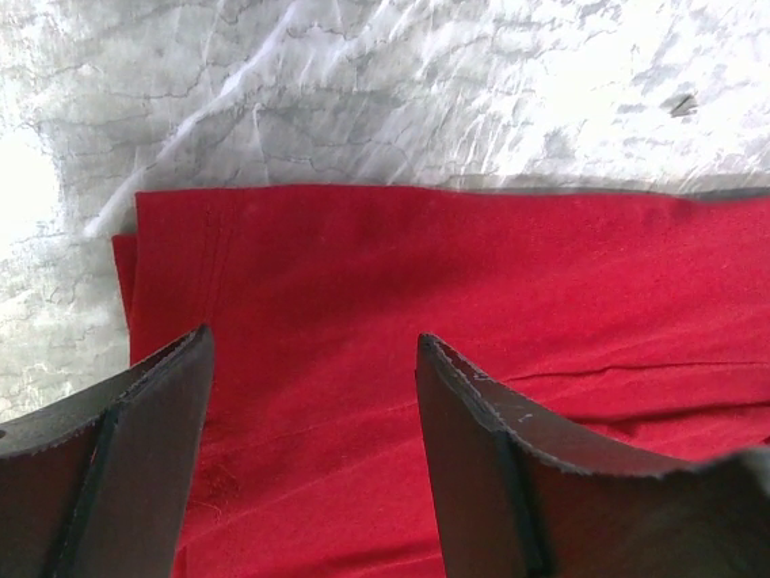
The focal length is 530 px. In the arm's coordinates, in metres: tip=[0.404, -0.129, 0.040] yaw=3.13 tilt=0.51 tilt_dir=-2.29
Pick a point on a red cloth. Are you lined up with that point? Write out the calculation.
Red cloth: at (617, 307)
Where the gripper would land: (293, 305)
Error right in the image ≈ 0.136 m
Error up in the image ≈ -0.026 m
Image right, in the arm's axes = (cos(yaw), sin(yaw)) = (cos(3.13), sin(3.13)) = (-1.000, 0.012)
Image up, in the arm's axes = (-sin(yaw), cos(yaw)) = (-0.012, -1.000)
Move = error right × image right + error up × image up = 0.136 × (-1.000, 0.012) + (-0.026) × (-0.012, -1.000) = (-0.136, 0.028) m
New position = tip + move = (0.404, -0.129) + (-0.136, 0.028) = (0.268, -0.101) m
Distance to move = √((-0.136)² + 0.028²) = 0.139 m
Lined up (within 0.02 m)? 0.139 ≥ 0.02, so no
